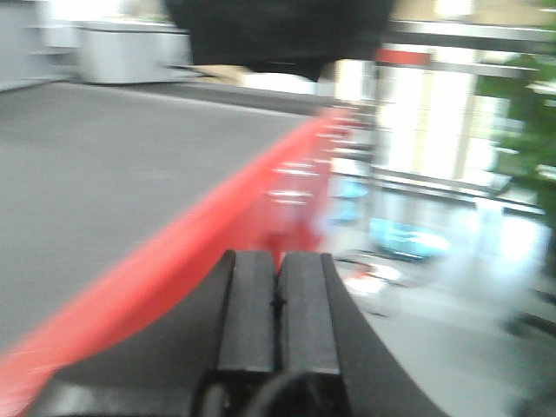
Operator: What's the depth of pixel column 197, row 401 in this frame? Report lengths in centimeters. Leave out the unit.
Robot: 6.3
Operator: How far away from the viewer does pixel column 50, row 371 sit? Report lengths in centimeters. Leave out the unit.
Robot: 24.8
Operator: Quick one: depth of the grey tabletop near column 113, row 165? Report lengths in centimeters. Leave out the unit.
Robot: 63.1
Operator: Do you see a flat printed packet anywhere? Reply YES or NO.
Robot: NO
